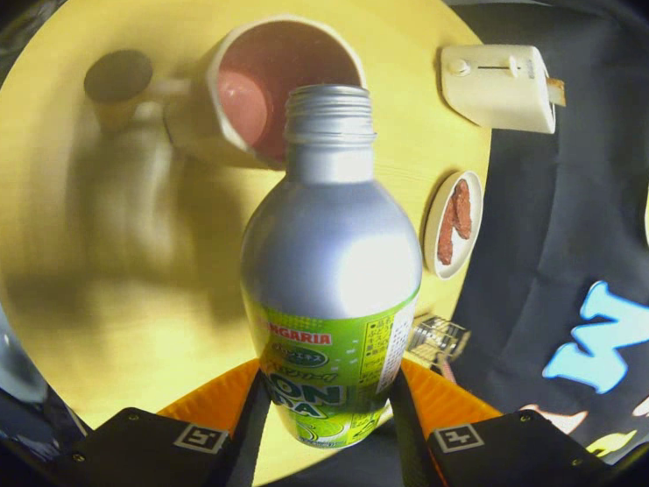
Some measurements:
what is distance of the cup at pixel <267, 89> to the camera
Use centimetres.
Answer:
20.7 centimetres
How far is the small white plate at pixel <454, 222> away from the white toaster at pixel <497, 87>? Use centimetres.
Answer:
27.7 centimetres
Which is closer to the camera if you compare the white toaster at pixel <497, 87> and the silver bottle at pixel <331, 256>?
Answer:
the silver bottle
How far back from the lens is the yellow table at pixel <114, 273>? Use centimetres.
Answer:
18.4 centimetres
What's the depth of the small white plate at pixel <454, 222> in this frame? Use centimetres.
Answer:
46.7 centimetres
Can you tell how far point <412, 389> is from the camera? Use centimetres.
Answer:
10.5 centimetres
